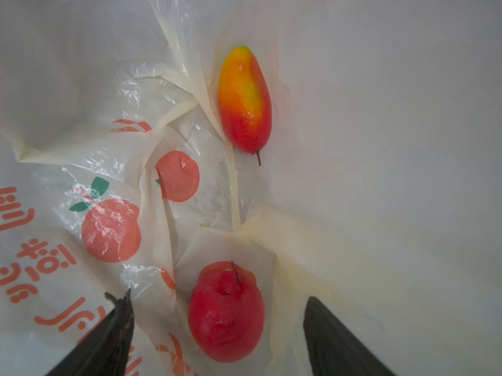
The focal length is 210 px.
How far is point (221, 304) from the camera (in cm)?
16.7
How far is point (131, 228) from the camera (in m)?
0.17
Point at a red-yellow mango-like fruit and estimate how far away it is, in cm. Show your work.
Position in the image: (244, 98)
Edge pixels: (219, 106), (269, 95)
Apparent size = sqrt((269 - 219)^2 + (106 - 95)^2) = 51 px
Real size ≈ 4.7 cm
Distance from the camera = focal length * real size / apparent size = 210 * 4.7 / 51 = 19.4 cm
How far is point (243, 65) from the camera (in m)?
0.19
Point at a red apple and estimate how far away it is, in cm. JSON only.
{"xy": [225, 315], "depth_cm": 16.4}
